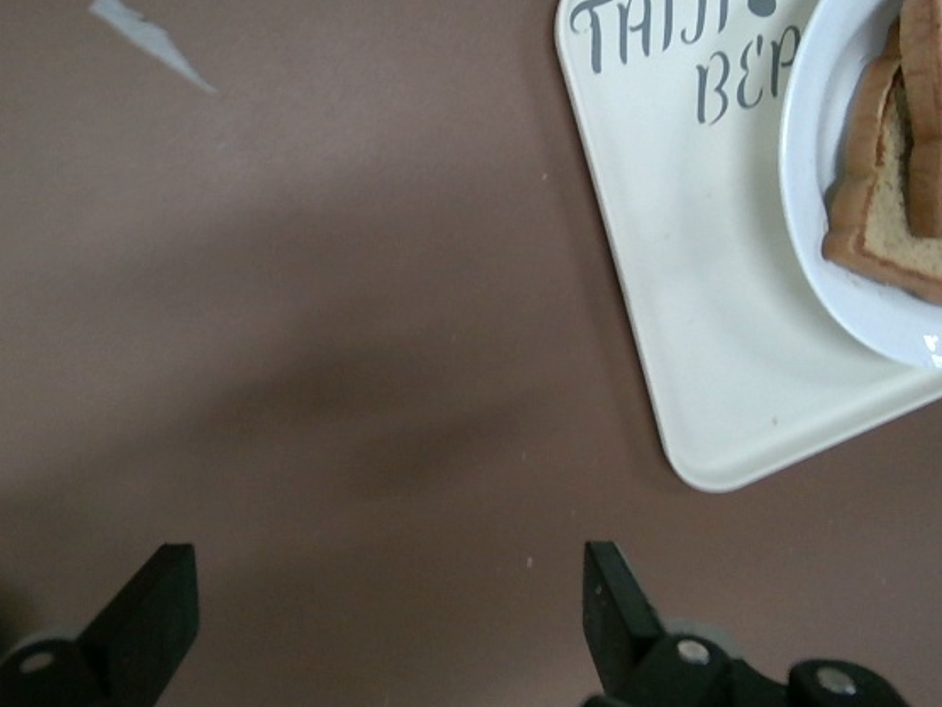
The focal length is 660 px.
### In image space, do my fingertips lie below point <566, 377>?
Yes.

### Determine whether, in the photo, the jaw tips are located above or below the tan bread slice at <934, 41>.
Below.

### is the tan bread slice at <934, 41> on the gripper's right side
Yes.

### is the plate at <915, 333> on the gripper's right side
Yes.

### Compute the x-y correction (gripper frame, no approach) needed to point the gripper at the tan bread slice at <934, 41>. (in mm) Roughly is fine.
221 right / 164 up

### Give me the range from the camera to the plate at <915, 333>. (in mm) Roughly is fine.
334

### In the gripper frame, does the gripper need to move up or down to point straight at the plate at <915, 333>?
up

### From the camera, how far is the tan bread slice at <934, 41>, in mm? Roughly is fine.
275

